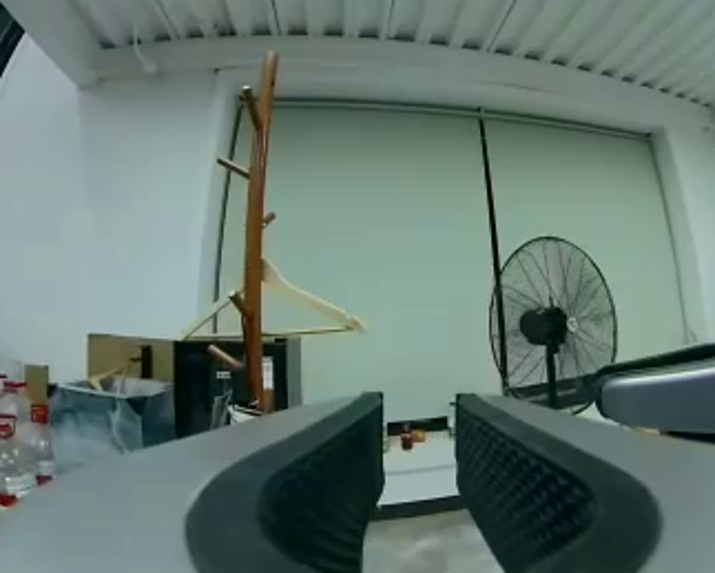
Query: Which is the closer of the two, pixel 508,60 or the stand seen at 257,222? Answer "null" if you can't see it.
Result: stand seen at 257,222
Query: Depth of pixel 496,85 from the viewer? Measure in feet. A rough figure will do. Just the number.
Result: 6
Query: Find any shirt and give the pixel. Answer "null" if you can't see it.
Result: null
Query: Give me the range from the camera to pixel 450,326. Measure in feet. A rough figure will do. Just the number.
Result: 6
